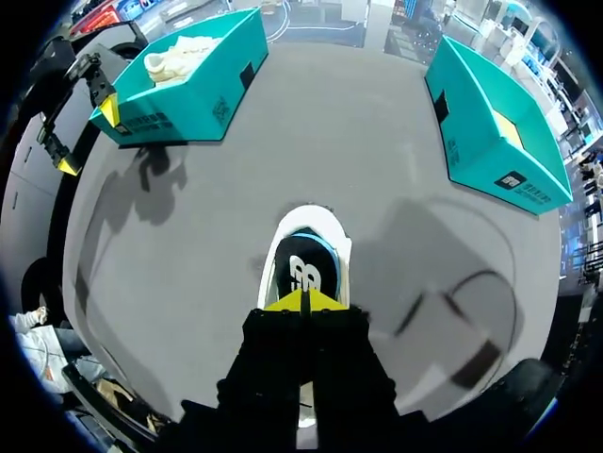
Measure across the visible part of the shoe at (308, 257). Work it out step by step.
Real size ≈ 7.4 cm
Endpoints: (267, 256), (349, 259)
Size in the image = √((349 - 267)² + (259 - 256)²) = 82 px
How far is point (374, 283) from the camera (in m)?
0.244
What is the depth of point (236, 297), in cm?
24.7
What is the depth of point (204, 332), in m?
0.234
